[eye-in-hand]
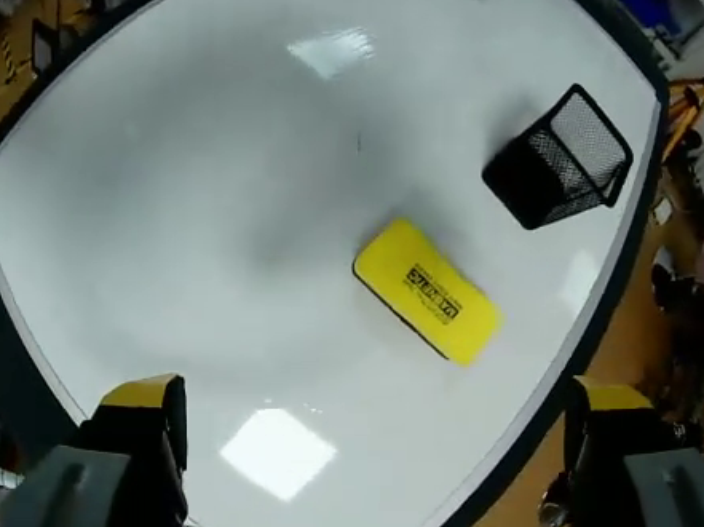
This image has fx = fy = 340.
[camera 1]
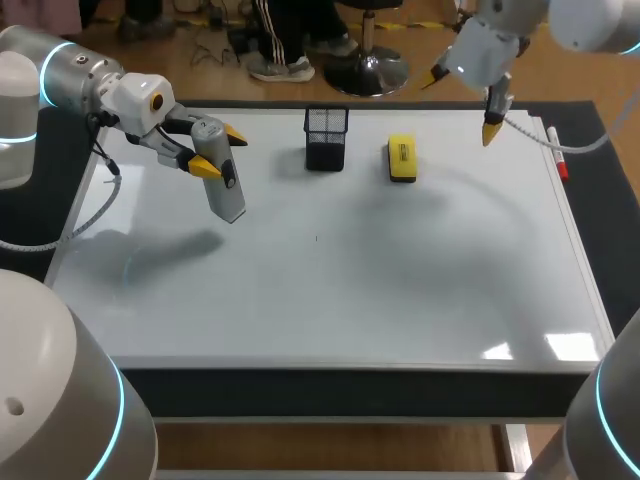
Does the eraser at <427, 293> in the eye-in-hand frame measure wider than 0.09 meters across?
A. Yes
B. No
B

